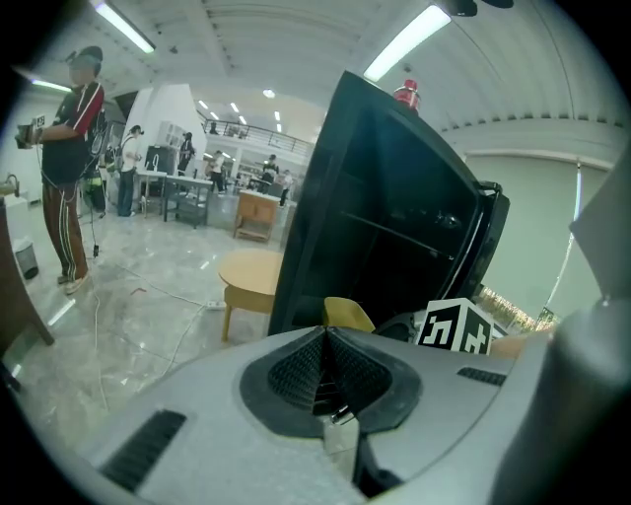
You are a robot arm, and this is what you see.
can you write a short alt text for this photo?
a fisheye view from a gripper in a bright, open workspace with a shiny floor and several people in the background.
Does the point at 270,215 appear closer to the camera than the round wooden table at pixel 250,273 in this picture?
Nope.
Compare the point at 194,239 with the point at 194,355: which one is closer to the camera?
The nearer one is the point at 194,355.
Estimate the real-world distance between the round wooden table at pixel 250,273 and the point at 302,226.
Straight line: 66.9 cm.
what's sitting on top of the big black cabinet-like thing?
a red can or bottle
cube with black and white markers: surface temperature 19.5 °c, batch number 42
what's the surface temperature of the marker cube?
19.5 °c
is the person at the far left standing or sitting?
they're standing up.
